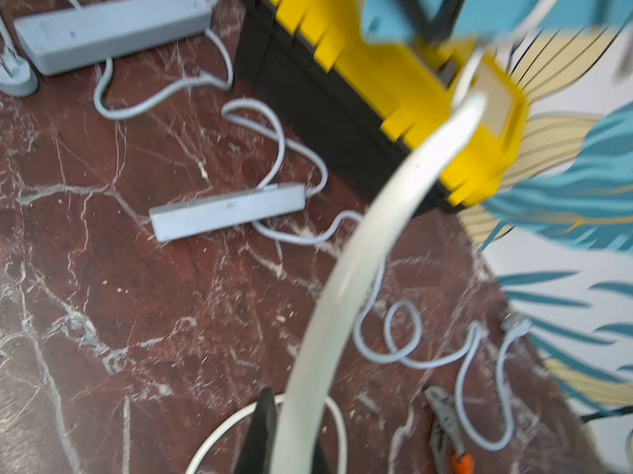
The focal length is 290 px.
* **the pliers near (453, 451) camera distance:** 15.9in
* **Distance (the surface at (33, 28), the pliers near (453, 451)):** 26.6in
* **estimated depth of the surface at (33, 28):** 10.3in
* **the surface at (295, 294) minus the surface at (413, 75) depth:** 2.4in
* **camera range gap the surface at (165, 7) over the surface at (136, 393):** 3.9in
